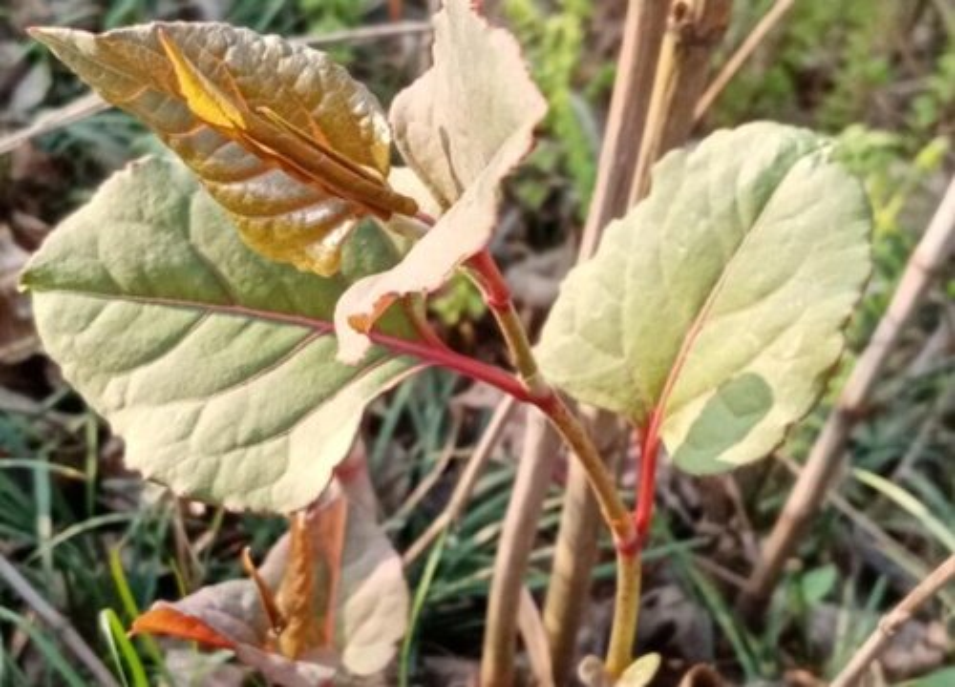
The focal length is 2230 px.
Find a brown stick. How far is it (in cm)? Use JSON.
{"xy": [465, 481], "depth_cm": 58.0}
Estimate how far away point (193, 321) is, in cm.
42.1
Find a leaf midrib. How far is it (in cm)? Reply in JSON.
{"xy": [709, 302], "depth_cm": 41.2}
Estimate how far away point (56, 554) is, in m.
0.598
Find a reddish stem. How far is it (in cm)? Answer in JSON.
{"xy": [461, 367], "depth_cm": 41.0}
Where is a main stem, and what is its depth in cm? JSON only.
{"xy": [583, 457], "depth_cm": 41.1}
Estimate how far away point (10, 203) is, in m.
0.719
